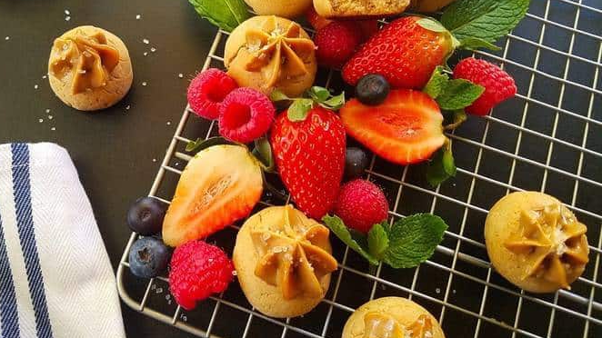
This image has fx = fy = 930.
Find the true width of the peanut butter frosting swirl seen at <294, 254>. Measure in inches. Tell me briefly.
roughly 1.2 inches
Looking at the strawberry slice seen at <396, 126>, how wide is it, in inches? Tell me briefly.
Something like 1.1 inches.
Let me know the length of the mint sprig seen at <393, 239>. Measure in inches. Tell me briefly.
I'd say 1.7 inches.
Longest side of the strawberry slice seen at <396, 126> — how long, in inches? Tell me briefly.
Maybe 1.6 inches.
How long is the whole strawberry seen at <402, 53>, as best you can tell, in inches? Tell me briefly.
My estimate is 1.8 inches.
